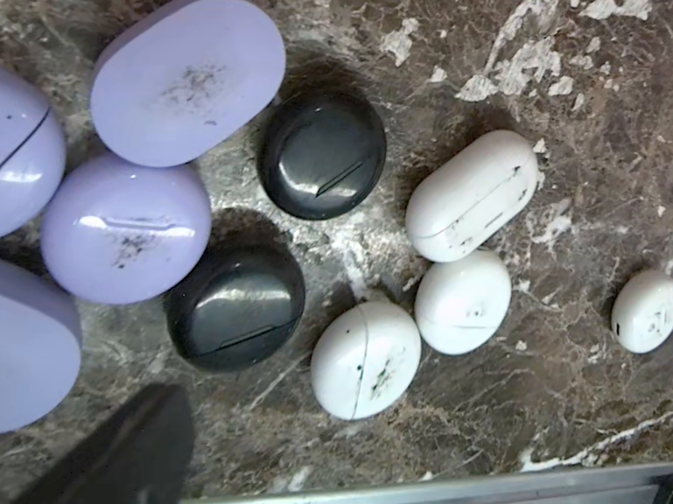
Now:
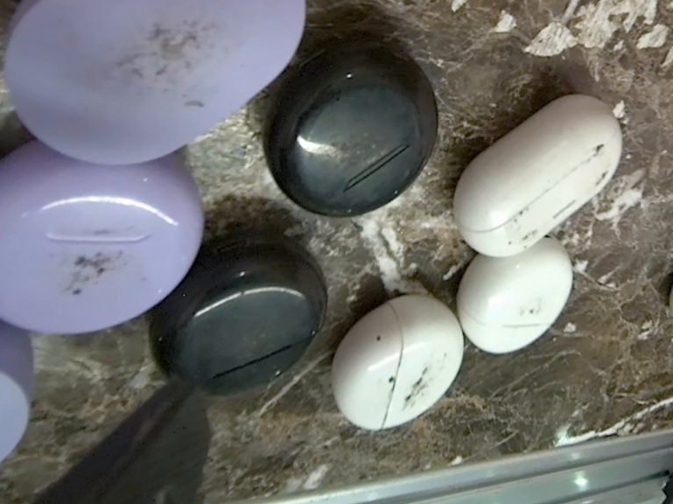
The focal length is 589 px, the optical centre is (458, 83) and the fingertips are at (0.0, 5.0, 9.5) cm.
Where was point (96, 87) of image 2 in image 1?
[148, 108]
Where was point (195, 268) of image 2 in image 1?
[203, 259]
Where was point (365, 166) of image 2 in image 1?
[331, 177]
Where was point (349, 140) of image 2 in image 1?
[318, 157]
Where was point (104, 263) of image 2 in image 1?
[142, 244]
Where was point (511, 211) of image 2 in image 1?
[449, 219]
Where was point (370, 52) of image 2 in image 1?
[334, 93]
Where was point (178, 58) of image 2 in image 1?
[201, 90]
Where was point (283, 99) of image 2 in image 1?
[270, 129]
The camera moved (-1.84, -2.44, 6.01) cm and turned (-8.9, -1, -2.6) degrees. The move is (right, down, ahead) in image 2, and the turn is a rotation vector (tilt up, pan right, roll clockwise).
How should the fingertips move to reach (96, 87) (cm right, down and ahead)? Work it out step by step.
In image 1: (148, 108)
Lens distortion: small
Corrected for the turn = (148, 108) rotated by (8.9, 1, 2.6) degrees = (160, 3)
Parallax in y = 3 - 87 = -84 px
Pixels from centre = 3 - 83 = -80 px
Depth = (focal length × move down - pixels from centre × move ahead) / parallax = (589 × (-2.44) - (-80) × 6.01) / (-84) = (-1437.16 - (-480.8)) / (-84) = -956.36 / (-84) = 11.4 cm
Right of the camera = (x - centre x) × depth / focal length = (96 - 458) × 11.4 / 589 = -7.0 cm
Down from the camera = (y - centre y) × depth / focal length = (87 - 83) × 11.4 / 589 = 0.1 cm
From the fingertips = (right, down, depth) - fingertips = (-7.0, 0.1, 11.4) - (0.0, 5.0, 9.5) = (-7.0, -4.9, 1.9) cm
If I closed now, would that point be between the fingertips? no
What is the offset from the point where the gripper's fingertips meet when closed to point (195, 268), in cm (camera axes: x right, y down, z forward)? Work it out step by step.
In image 1: (203, 259)
Lens distortion: small
Corrected for the turn = (203, 259) rotated by (8.9, 1, 2.6) degrees = (218, 151)
Parallax in y = 151 - 268 = -117 px
Pixels from centre = 151 - 83 = 68 px
Depth = (focal length × move down - pixels from centre × move ahead) / parallax = (589 × (-2.44) - 68 × 6.01) / (-117) = (-1437.16 - 408.68) / (-117) = -1845.84 / (-117) = 15.8 cm
Right of the camera ≈ -7.0 cm
Down from the camera ≈ 4.6 cm
From the fingertips = (right, down, depth) - fingertips = (-7.0, 4.6, 15.8) - (0.0, 5.0, 9.5) = (-7.0, -0.4, 6.3) cm
If I closed now, would that point be between the fingertips? no
